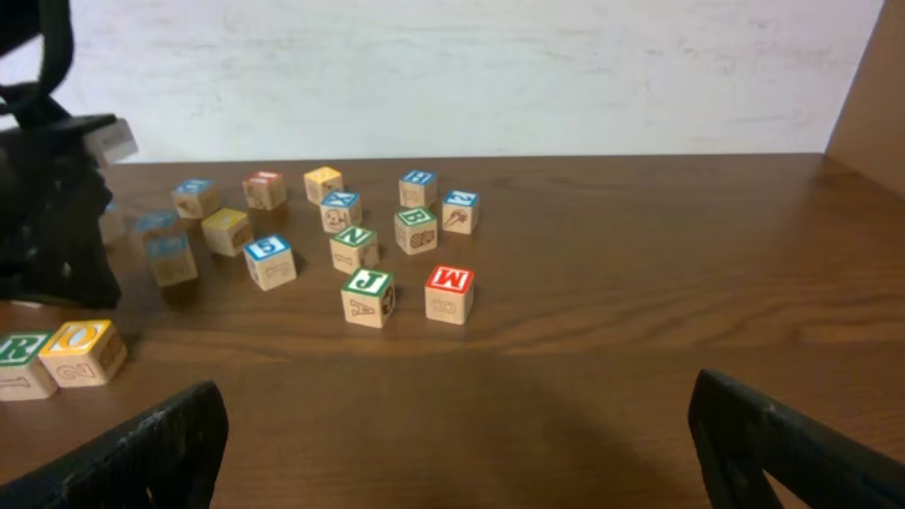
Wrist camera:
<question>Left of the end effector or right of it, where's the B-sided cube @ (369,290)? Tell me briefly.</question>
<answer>Hmm, left.</answer>
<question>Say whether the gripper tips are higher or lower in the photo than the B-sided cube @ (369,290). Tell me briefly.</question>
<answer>In the photo, the gripper tips appear lower than the B-sided cube @ (369,290).</answer>
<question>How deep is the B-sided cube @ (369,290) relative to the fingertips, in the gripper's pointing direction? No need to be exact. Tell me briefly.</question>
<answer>21 centimetres in the pointing direction.</answer>
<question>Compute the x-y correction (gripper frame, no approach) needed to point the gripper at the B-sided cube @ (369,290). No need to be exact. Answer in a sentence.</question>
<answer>It's 6 centimetres left and 9 centimetres down in the gripper's frame.</answer>
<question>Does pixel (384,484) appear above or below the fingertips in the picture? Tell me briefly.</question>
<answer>In the picture, pixel (384,484) is below the fingertips.</answer>
